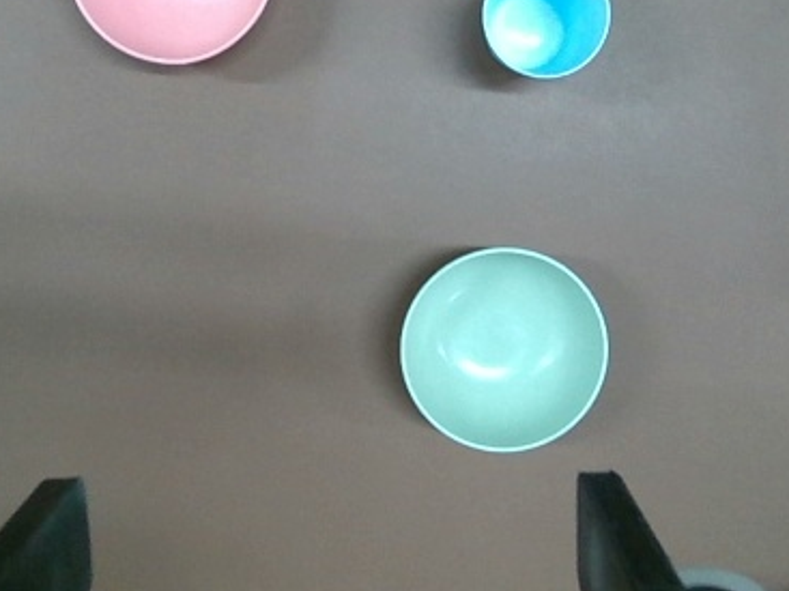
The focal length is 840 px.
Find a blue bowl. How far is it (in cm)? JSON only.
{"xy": [544, 16], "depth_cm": 57.9}
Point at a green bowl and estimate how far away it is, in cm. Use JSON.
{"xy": [506, 340], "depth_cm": 58.4}
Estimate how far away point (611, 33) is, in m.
0.581
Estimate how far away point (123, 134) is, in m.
0.588
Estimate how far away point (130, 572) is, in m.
0.603
